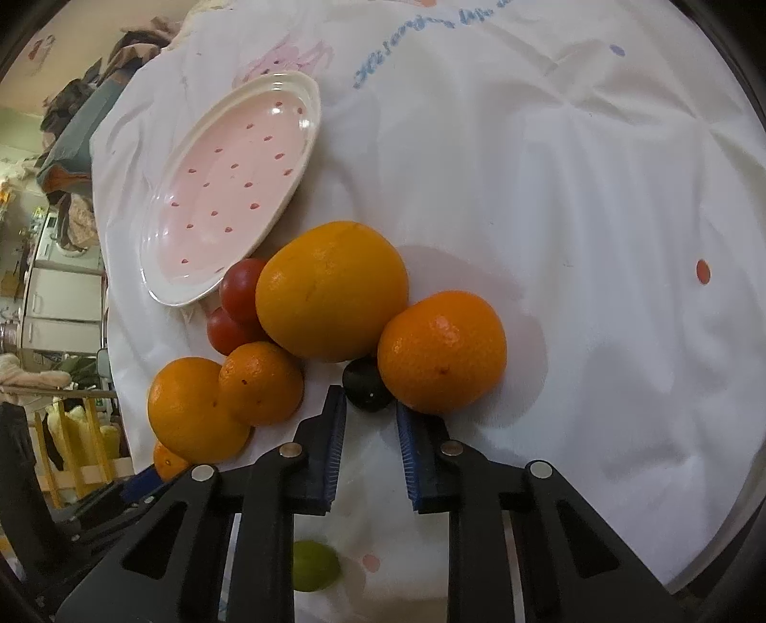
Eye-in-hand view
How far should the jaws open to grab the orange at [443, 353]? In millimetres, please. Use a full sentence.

The orange at [443, 353] is approximately 41 mm in width.

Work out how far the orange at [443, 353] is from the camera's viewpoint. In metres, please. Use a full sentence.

From the lens, the orange at [443, 353] is about 0.080 m away.

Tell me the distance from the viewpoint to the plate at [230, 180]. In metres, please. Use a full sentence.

The distance between the lens and the plate at [230, 180] is 0.200 m.

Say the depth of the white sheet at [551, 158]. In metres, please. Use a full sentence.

The white sheet at [551, 158] is at a depth of 0.095 m.

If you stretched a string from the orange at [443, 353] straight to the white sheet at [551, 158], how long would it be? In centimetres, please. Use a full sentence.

In the real scene, the orange at [443, 353] and the white sheet at [551, 158] are separated by 9.7 cm, point to point.

